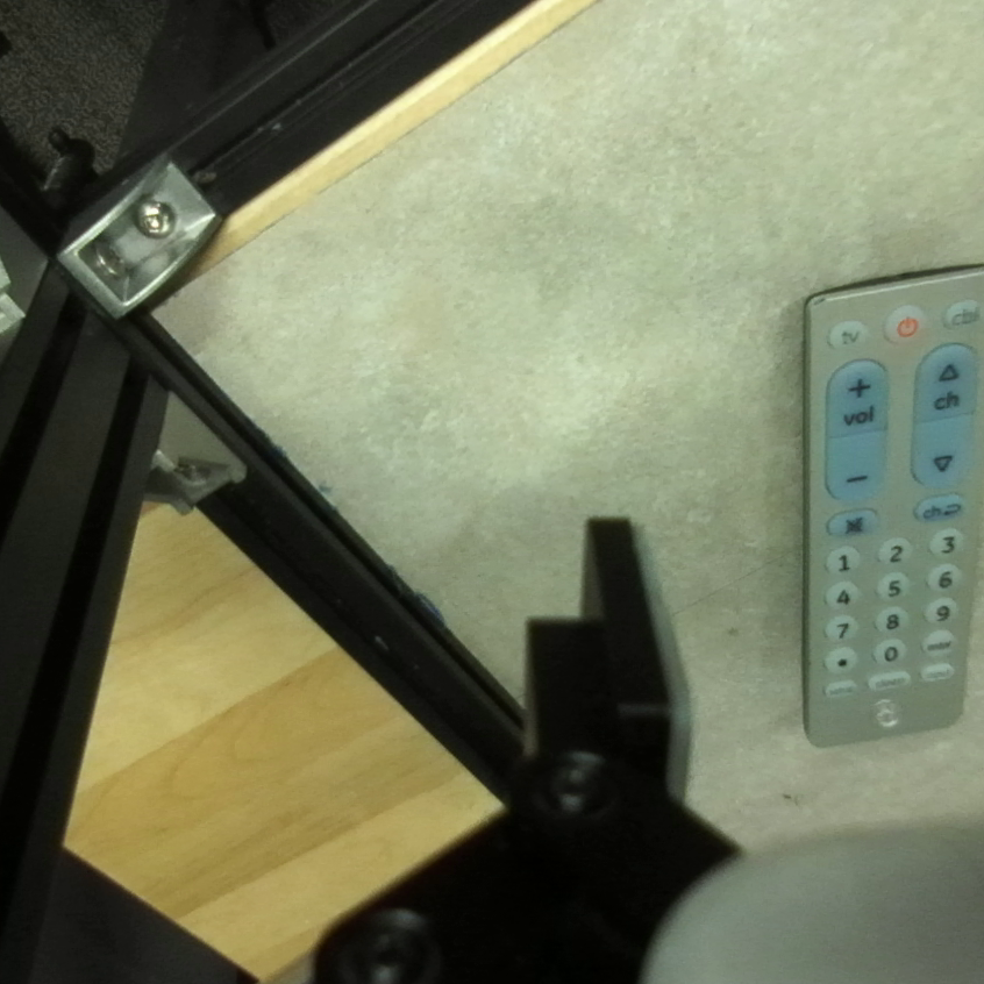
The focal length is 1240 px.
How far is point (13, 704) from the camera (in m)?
0.195
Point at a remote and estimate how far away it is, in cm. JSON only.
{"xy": [899, 335], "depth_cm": 30.8}
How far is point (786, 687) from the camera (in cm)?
40.7
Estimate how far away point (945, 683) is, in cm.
37.2
